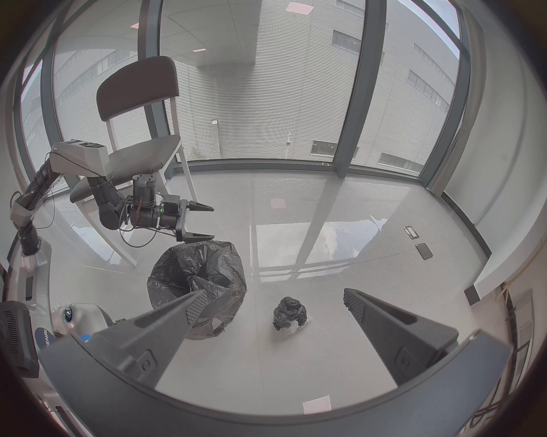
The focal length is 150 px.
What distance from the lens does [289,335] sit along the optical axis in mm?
429

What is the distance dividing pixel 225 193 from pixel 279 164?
20.31 inches

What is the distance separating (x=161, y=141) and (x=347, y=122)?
1263mm

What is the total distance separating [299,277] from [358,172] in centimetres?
121.5

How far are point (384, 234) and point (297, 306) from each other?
2.506 ft

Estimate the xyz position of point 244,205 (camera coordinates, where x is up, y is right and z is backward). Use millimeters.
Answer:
(80, -178, -873)

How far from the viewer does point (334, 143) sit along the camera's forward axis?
115.9cm

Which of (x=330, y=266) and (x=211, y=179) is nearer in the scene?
(x=330, y=266)

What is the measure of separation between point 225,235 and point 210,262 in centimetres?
37.0

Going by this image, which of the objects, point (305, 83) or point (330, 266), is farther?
point (305, 83)

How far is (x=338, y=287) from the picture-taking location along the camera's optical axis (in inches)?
22.10

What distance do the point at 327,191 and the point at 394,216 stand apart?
55.6 cm

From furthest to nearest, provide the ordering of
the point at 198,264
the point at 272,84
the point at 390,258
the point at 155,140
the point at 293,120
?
1. the point at 293,120
2. the point at 272,84
3. the point at 390,258
4. the point at 155,140
5. the point at 198,264

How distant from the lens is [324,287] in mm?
561

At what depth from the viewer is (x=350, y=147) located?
1035mm

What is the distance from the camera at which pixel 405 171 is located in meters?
1.408

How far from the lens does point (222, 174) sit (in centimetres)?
109.2

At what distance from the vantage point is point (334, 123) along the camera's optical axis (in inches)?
40.64

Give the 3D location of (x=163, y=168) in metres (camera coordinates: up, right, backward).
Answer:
(0.145, -0.321, -0.353)

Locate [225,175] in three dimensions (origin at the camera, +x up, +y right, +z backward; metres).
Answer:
(0.341, -0.376, -1.096)

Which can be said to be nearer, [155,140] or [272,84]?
[155,140]

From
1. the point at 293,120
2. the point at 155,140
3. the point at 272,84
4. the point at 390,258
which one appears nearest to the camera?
the point at 155,140

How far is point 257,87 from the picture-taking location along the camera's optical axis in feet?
2.653
